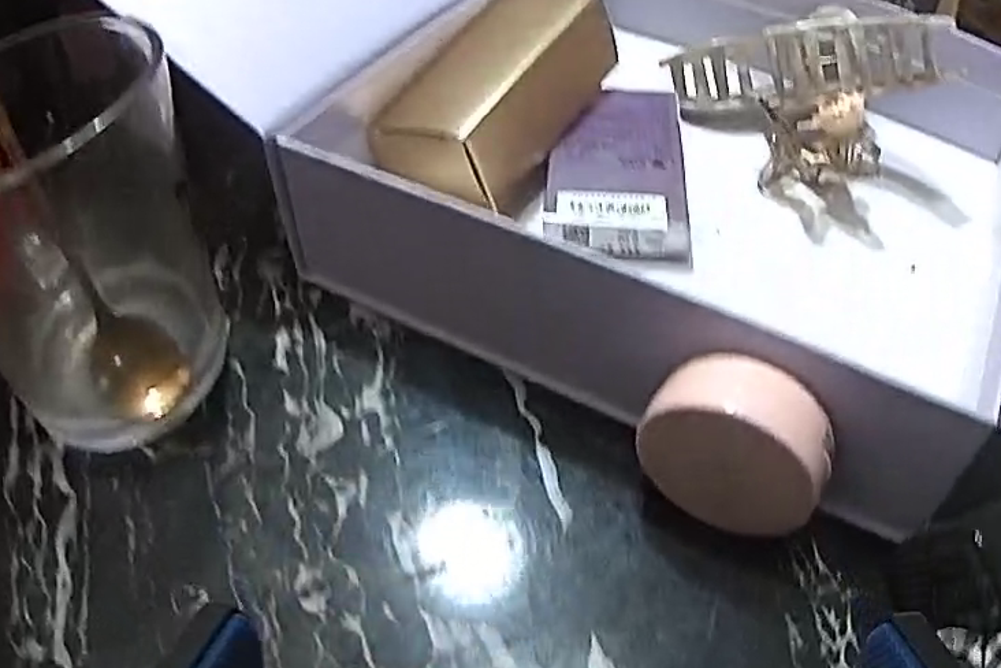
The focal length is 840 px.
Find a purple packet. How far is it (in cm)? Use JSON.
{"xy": [618, 177], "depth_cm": 29.3}
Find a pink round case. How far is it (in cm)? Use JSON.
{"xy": [733, 444], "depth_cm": 19.8}
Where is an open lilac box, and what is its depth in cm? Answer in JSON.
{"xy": [915, 418], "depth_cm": 19.2}
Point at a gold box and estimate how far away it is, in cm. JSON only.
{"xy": [497, 96], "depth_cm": 27.0}
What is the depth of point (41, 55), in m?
0.201
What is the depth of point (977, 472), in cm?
24.1
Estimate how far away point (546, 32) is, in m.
0.289
